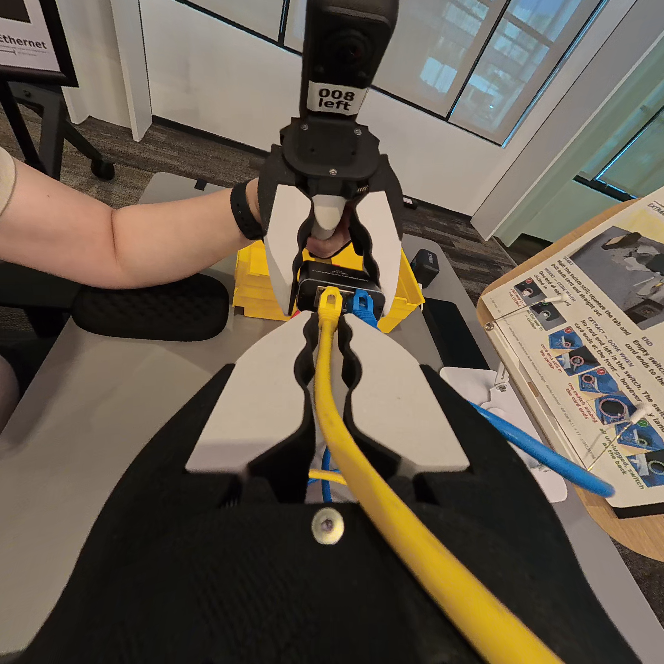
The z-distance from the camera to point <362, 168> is 204 millimetres.
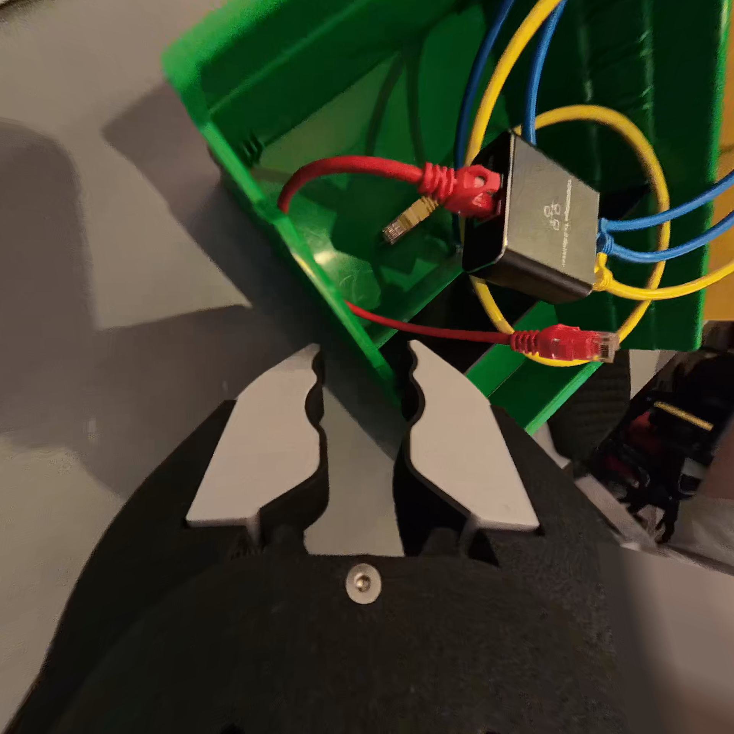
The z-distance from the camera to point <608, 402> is 386 millimetres.
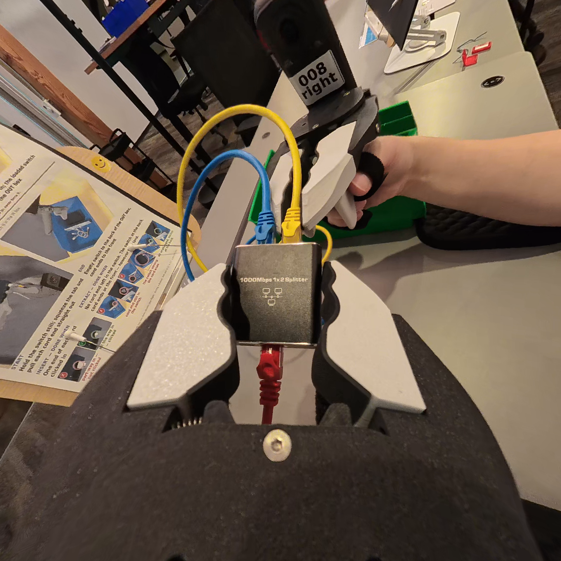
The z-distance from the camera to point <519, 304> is 291 millimetres.
